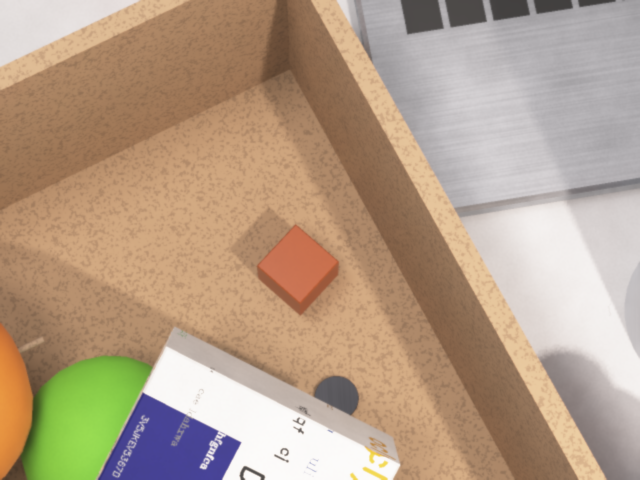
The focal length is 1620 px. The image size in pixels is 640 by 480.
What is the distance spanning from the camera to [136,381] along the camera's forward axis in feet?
1.987

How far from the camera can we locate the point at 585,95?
69.2 centimetres

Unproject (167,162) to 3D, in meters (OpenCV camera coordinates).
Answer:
(-0.065, -0.033, 0.693)

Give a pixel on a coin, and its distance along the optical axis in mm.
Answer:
(338, 394), 665 mm

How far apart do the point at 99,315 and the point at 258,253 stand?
7.1 centimetres

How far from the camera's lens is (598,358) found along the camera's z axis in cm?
67.5

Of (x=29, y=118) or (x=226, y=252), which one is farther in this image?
(x=226, y=252)

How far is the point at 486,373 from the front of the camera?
60.8 cm

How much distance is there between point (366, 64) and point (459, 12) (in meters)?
0.133

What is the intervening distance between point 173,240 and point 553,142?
16.6 cm

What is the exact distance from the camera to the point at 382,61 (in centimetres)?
69.6

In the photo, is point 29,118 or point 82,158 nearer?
point 29,118

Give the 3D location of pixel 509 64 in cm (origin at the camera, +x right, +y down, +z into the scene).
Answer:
(8.1, -7.5, 69.5)

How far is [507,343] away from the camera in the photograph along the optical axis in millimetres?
554

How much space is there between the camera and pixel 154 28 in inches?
23.37

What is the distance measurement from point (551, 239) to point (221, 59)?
0.160m

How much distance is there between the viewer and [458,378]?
669mm

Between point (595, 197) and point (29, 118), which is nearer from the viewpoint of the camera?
point (29, 118)
